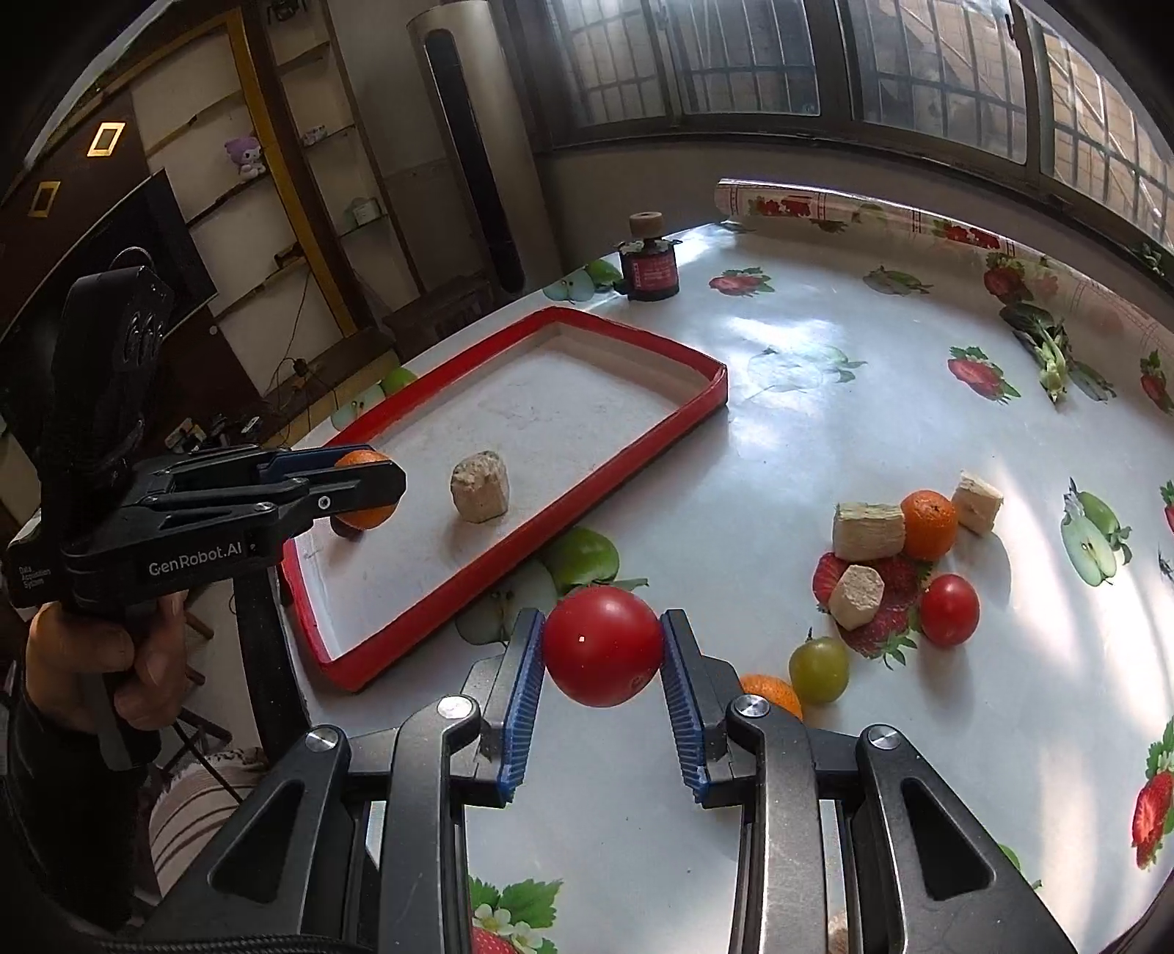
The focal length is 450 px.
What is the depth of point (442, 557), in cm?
25.3
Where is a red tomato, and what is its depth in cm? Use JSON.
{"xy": [604, 646], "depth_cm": 10.5}
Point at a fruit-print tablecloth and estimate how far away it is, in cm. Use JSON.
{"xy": [881, 213], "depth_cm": 37.5}
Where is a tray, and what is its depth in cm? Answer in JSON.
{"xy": [514, 547], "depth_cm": 22.1}
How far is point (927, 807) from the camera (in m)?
0.045
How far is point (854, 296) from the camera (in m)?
0.386
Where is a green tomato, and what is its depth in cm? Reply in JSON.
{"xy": [819, 668], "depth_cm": 15.5}
